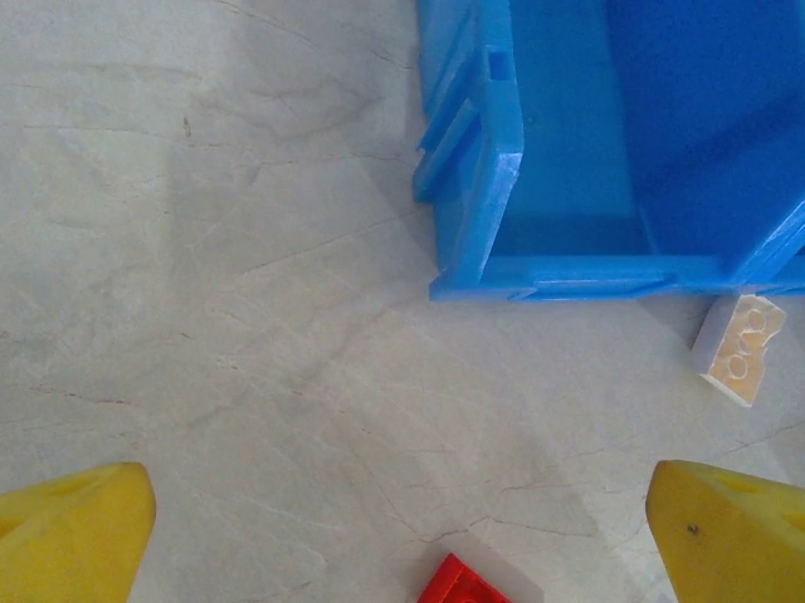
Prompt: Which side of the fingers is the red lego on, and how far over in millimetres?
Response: 27 mm right.

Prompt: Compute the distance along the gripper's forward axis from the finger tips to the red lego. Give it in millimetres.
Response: 79 mm.

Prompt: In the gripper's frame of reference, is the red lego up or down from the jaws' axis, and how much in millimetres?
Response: 145 mm down.

